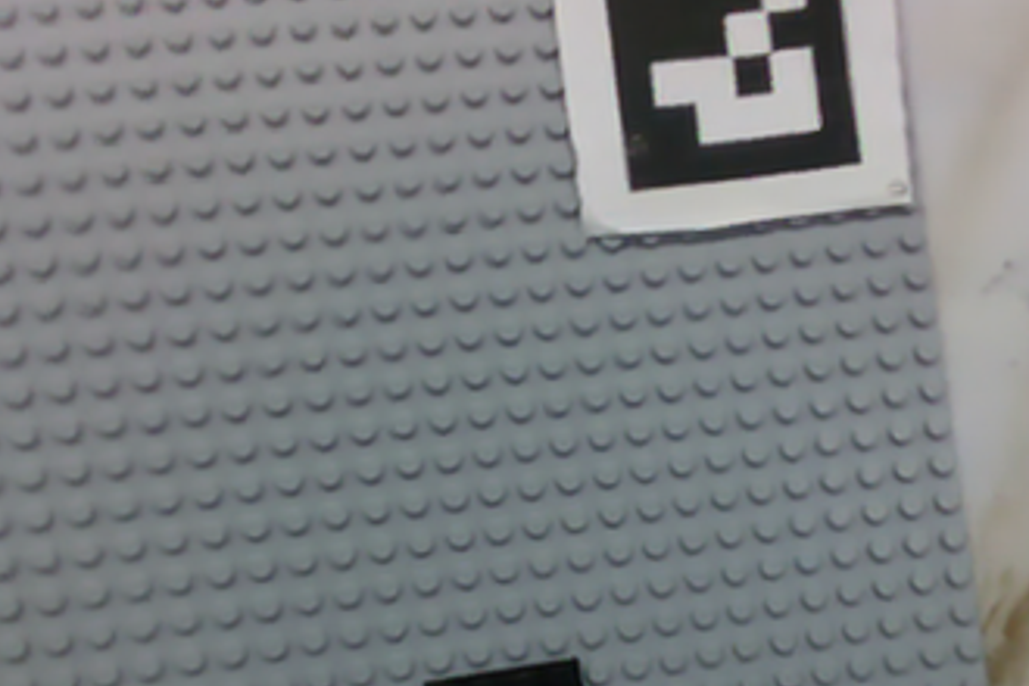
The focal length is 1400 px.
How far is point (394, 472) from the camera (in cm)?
28.3
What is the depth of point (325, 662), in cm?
28.1
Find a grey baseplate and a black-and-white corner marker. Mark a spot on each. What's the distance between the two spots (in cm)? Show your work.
Grey baseplate: pixel (132, 419), depth ≈ 27.5 cm
Black-and-white corner marker: pixel (737, 107), depth ≈ 29.1 cm
Difference across the image ≈ 13.7 cm
Depth difference = 29.1 - 27.5 = 1.6 cm
Straight-line distance = √(difference across the image² + depth difference²) = √(13.7² + 1.6²) = 13.8 cm
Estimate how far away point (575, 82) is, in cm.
28.6
